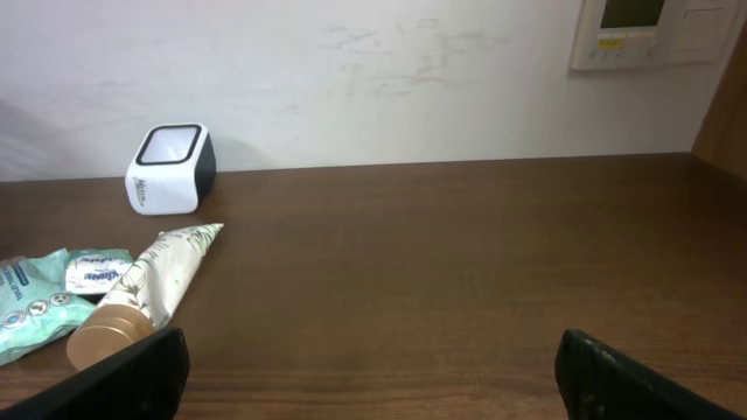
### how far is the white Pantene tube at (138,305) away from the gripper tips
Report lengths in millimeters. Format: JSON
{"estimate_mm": 283}

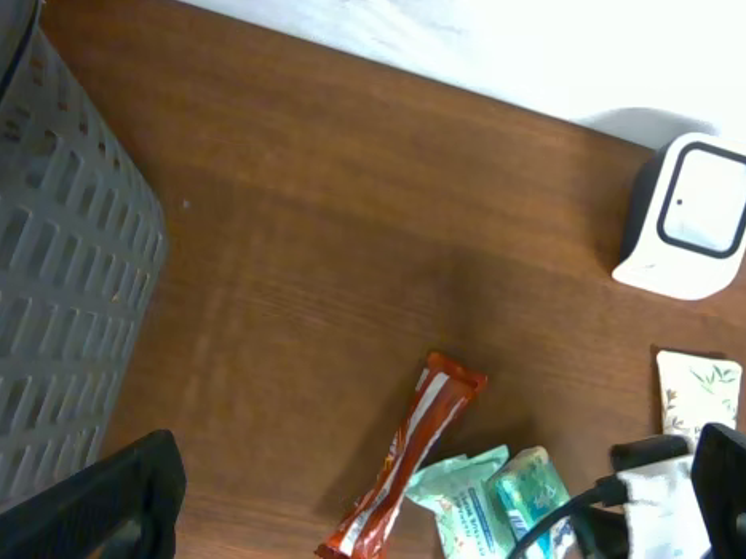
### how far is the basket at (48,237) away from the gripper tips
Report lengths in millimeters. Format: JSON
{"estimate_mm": 252}

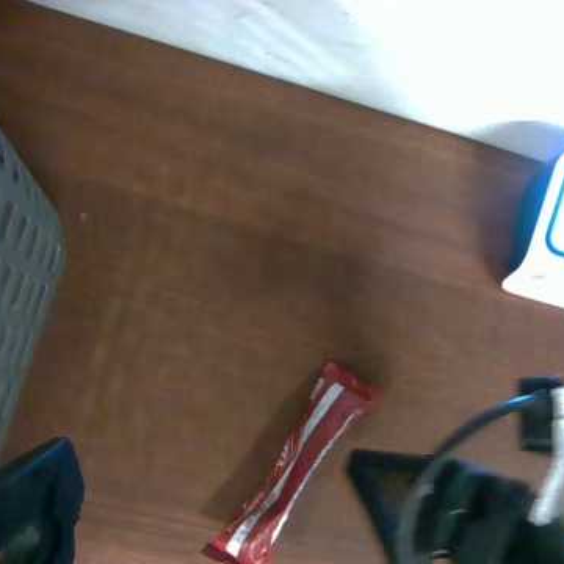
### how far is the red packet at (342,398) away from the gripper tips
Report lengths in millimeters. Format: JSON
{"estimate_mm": 352}

